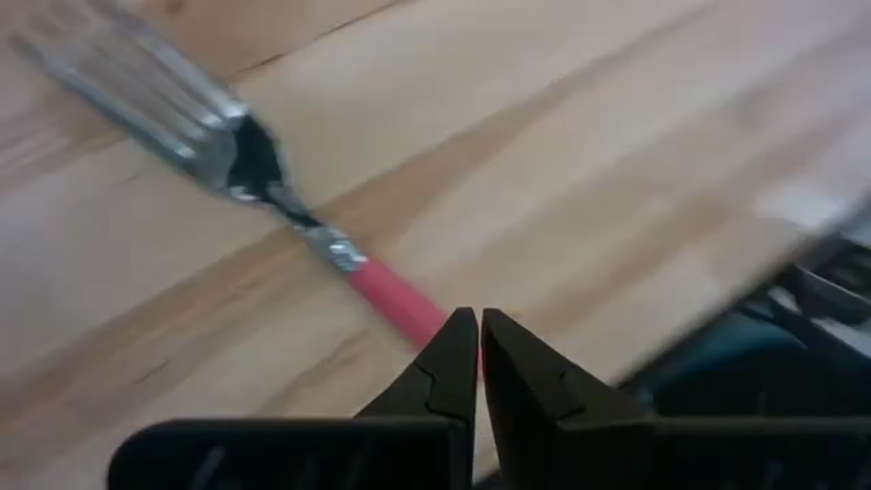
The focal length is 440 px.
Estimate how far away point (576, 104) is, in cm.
19.0
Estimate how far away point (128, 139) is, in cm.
12.5
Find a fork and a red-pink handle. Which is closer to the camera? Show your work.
Fork: at (91, 45), depth ≈ 11.4 cm
Red-pink handle: at (395, 297), depth ≈ 18.3 cm
Depths: 11.4 < 18.3
Closer: fork
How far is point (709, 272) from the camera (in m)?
0.297
